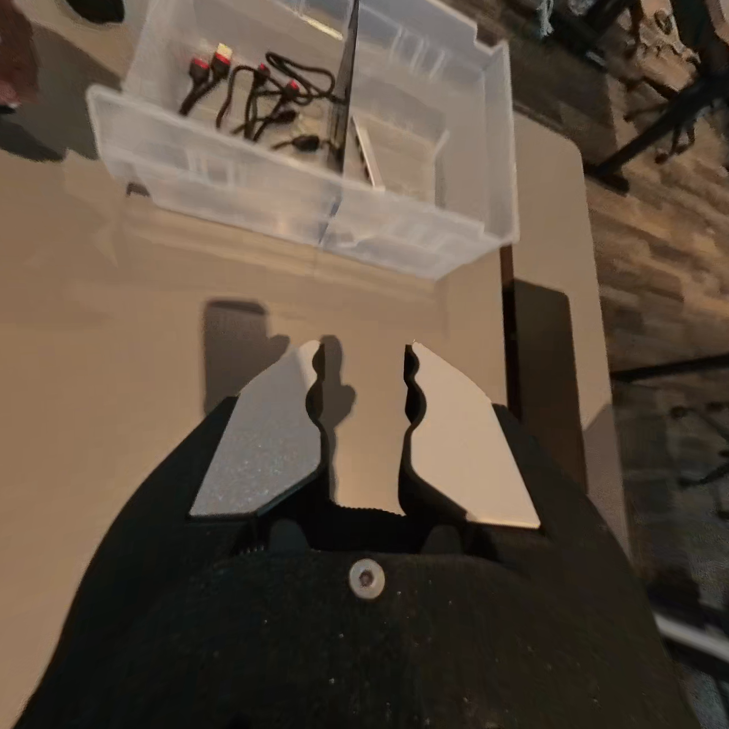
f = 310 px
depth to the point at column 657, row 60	267.1 cm.
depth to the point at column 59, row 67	24.3 cm.
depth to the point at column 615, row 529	36.1 cm.
